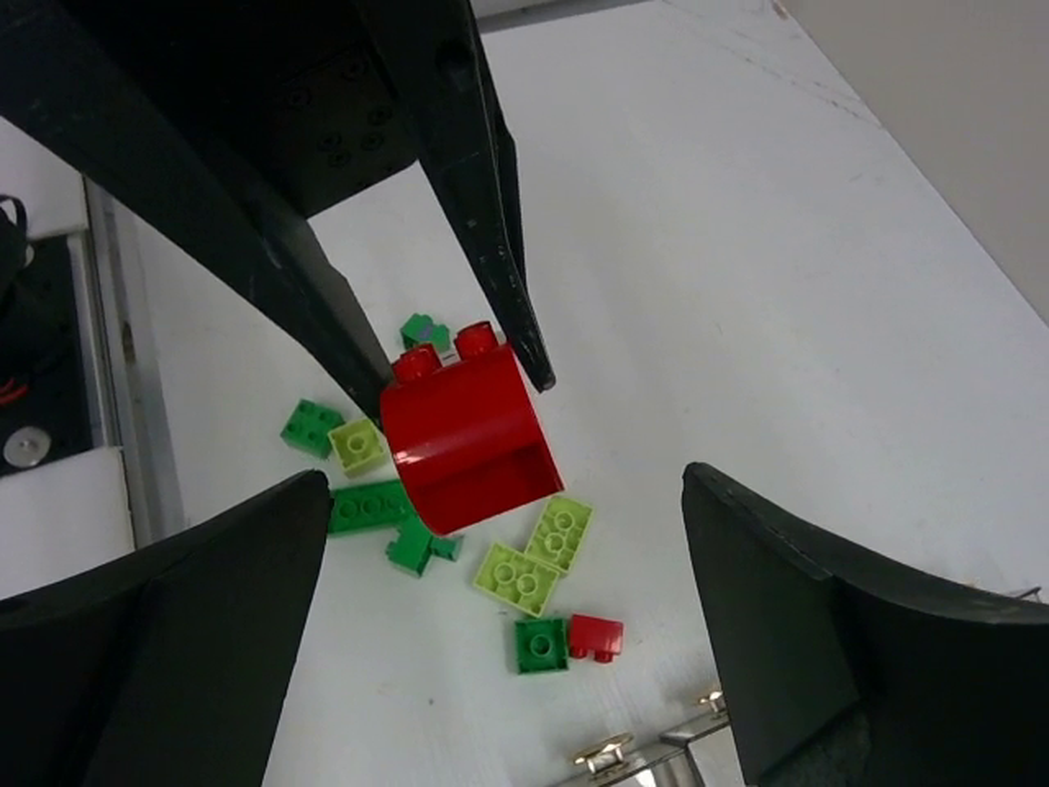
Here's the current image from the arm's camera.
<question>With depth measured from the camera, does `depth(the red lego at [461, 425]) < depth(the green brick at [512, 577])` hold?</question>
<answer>yes</answer>
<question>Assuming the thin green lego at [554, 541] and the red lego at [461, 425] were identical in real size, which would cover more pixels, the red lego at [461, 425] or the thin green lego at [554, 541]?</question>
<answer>the red lego</answer>
